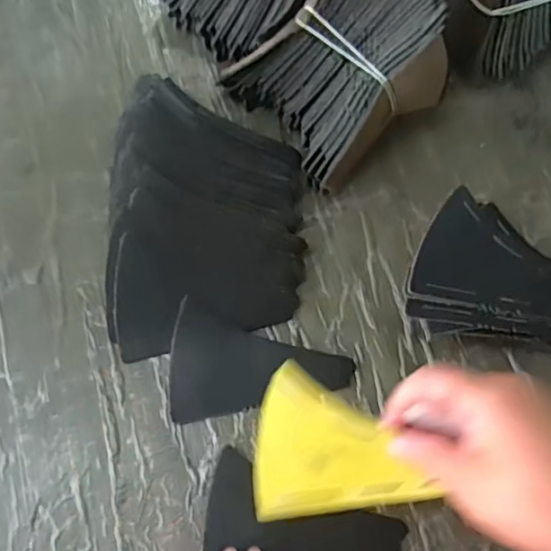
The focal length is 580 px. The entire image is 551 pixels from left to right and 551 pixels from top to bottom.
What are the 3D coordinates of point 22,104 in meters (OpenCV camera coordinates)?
(-0.201, -0.132, 0.477)

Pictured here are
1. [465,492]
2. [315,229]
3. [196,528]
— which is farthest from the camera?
[315,229]

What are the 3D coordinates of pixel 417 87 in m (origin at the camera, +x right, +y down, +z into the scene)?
(0.103, -0.133, 0.437)

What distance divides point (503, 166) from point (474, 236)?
0.104m

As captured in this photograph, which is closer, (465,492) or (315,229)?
(465,492)

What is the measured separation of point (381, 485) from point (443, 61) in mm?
293

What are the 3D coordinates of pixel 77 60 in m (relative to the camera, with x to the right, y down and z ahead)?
(-0.162, -0.172, 0.495)

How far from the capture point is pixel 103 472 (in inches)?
14.26

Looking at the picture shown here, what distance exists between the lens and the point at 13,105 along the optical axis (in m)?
0.476

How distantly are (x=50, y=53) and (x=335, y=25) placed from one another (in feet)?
0.767

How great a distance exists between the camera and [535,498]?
258 mm

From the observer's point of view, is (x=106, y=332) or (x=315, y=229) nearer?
(x=106, y=332)

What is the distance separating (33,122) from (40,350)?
18.8 centimetres

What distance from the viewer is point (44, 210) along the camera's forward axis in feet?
1.441

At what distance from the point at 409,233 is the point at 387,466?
0.617 feet

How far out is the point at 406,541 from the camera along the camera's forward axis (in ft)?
1.146

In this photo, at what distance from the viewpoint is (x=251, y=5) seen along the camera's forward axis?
1.561 feet

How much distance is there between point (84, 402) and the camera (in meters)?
0.381

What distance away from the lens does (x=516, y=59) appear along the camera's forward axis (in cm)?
48.9

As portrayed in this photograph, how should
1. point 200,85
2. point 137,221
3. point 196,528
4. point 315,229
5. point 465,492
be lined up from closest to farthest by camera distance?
point 465,492, point 196,528, point 137,221, point 315,229, point 200,85

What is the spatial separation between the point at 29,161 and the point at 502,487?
1.301 feet

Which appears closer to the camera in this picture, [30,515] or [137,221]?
[30,515]

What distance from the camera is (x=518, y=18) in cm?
46.5
